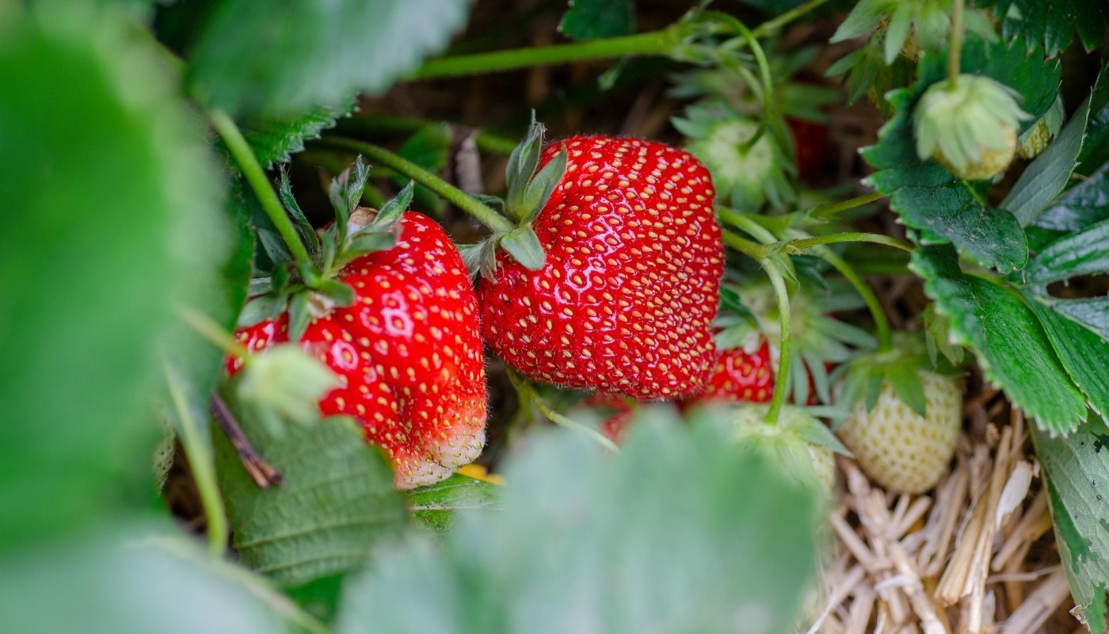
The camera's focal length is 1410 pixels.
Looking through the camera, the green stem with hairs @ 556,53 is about 26 cm away.
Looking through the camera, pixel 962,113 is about 19 cm away.
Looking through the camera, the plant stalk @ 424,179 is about 22 cm away.
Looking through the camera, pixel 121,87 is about 14 cm away.
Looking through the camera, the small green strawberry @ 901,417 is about 25 cm away.
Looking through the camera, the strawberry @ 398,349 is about 20 cm away.
